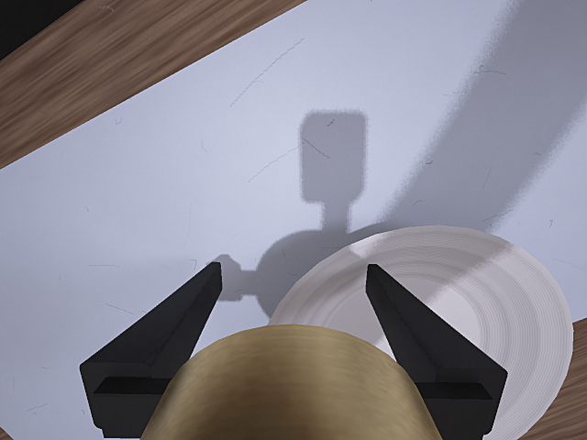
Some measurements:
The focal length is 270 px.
The distance from the surface at (42, 276) to the plate near (461, 292) is 250 mm.
When the plate near (461, 292) and the surface at (46, 109) are compared by distance to the camera, the closer is the surface at (46, 109).
Ranking the surface at (574, 414) and the surface at (42, 276) by depth, the farther comes out as the surface at (574, 414).
From where the picture was taken, the surface at (507, 227) is about 156 mm away.
Seen from the camera, the surface at (352, 295) lies at a depth of 162 mm.
